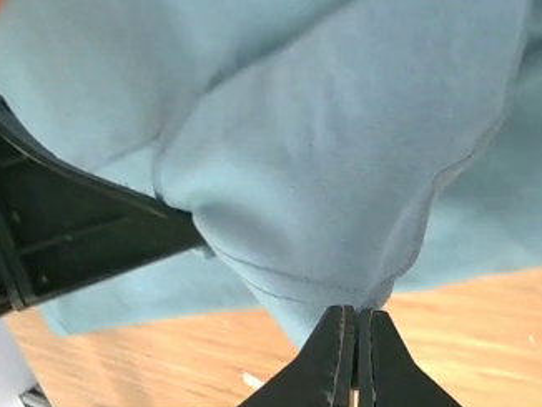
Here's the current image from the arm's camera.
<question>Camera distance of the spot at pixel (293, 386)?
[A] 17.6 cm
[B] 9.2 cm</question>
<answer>B</answer>
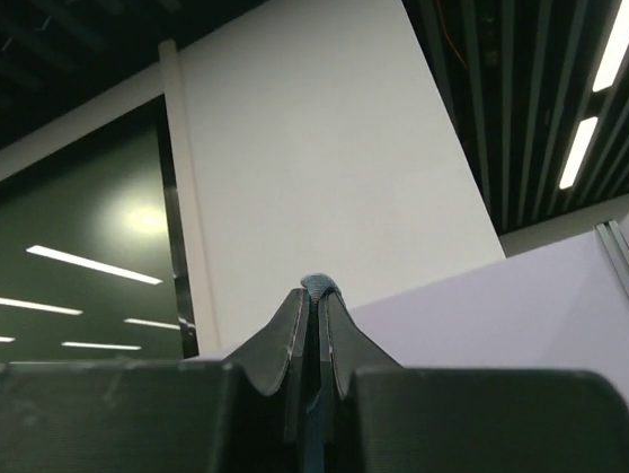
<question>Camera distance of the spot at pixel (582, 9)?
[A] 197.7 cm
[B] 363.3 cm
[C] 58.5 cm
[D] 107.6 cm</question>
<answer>A</answer>
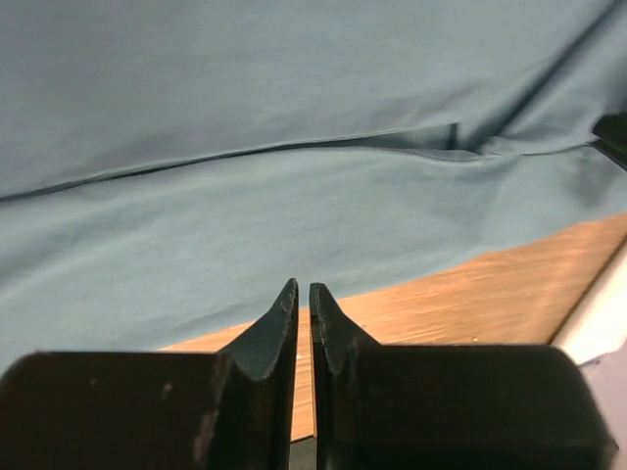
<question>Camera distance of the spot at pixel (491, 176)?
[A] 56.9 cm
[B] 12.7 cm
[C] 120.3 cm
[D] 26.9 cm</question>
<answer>D</answer>
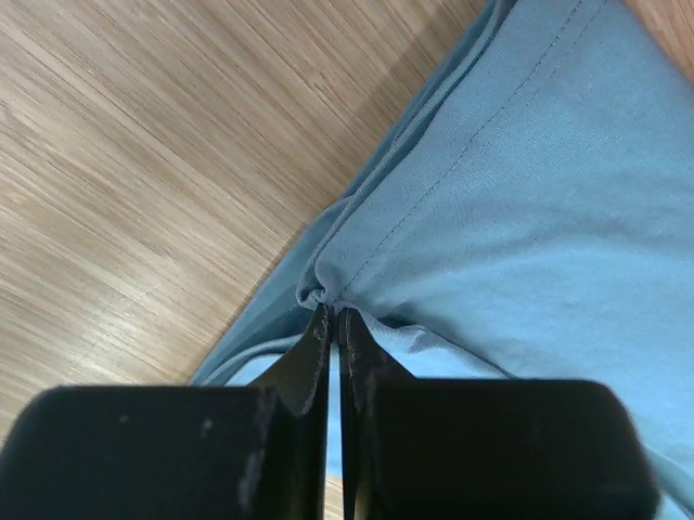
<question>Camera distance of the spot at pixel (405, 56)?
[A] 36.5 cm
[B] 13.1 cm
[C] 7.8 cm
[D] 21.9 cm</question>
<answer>B</answer>
